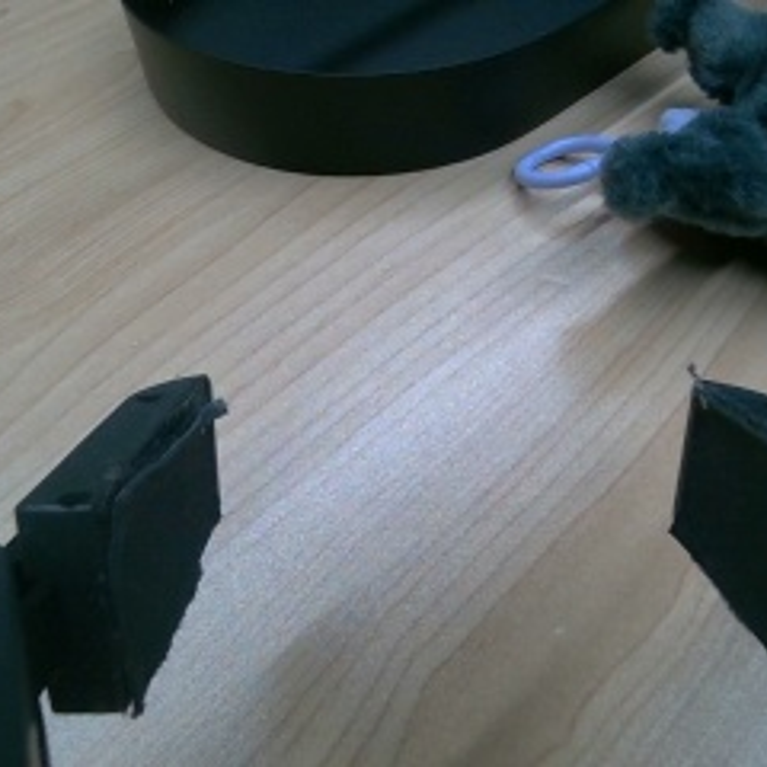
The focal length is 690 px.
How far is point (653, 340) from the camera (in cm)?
15.8
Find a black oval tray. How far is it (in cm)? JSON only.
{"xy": [343, 87], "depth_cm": 17.6}
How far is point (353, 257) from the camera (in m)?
0.177
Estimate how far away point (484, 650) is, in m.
0.120
